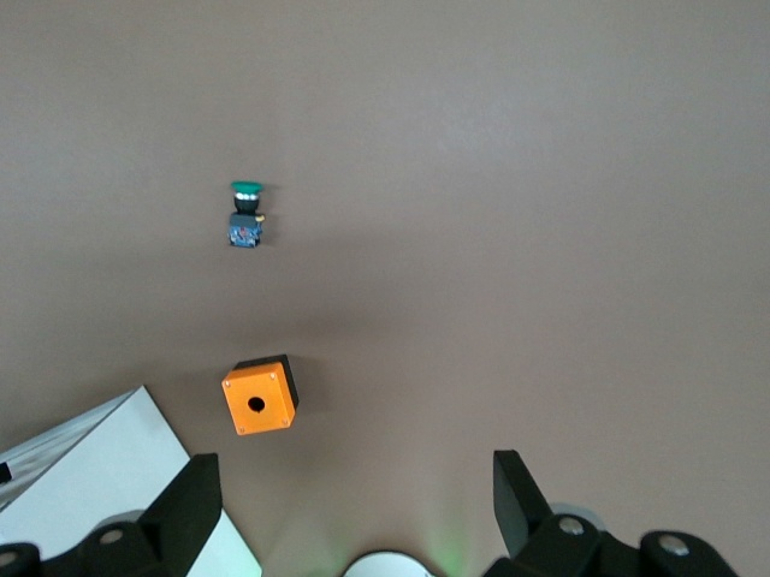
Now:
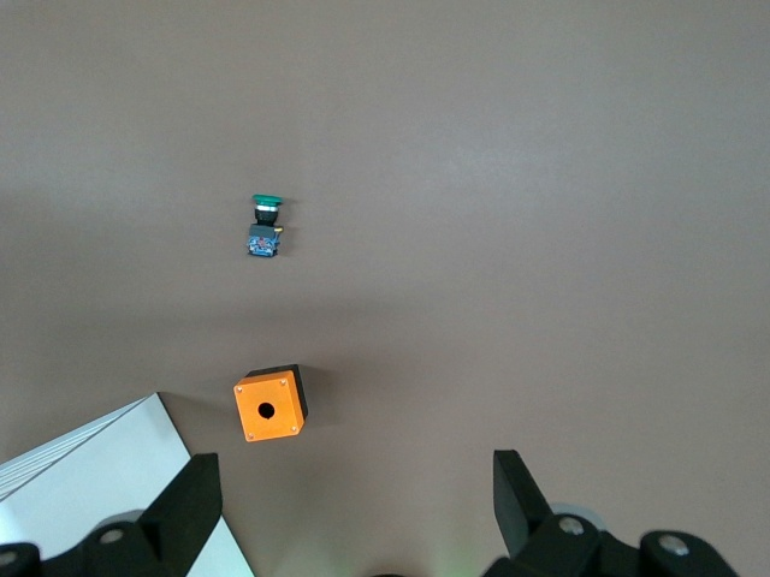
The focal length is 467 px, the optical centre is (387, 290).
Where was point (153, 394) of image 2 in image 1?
[140, 388]
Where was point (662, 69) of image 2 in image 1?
[667, 37]
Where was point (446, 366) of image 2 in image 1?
[438, 352]
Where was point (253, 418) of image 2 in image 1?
[243, 412]
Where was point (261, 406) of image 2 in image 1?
[251, 400]
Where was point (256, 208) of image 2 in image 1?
[236, 197]
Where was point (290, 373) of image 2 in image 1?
[279, 365]
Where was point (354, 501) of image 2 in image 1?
[348, 485]
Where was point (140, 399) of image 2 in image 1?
[127, 393]
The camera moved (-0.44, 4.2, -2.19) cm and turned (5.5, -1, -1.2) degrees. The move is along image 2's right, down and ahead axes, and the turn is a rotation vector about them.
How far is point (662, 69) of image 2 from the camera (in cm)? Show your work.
Same point in image 1: (667, 37)
Lens distortion: small
Corrected for the turn = (667, 37) rotated by (-5.5, 1, 1.2) degrees = (670, 96)
Shift in y = 96 − 69 = 27 px
Pixels from centre = 96 − 290 = -194 px
Depth = (focal length × move down − pixels from centre × move ahead) / shift = (467 × 4.2 − (-194) × (-2.19)) / 27 = (1961.4 − 424.86) / 27 = 1536.54 / 27 = 56.9 cm
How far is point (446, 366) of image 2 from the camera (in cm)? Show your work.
Same point in image 1: (438, 352)
Lens distortion: small
Corrected for the turn = (438, 352) rotated by (-5.5, 1, 1.2) degrees = (445, 400)
Shift in y = 400 − 366 = 34 px
Pixels from centre = 400 − 290 = 110 px
Depth = (focal length × move down − pixels from centre × move ahead) / shift = (467 × 4.2 − 110 × (-2.19)) / 34 = (1961.4 − (-240.9)) / 34 = 2202.3 / 34 = 64.8 cm
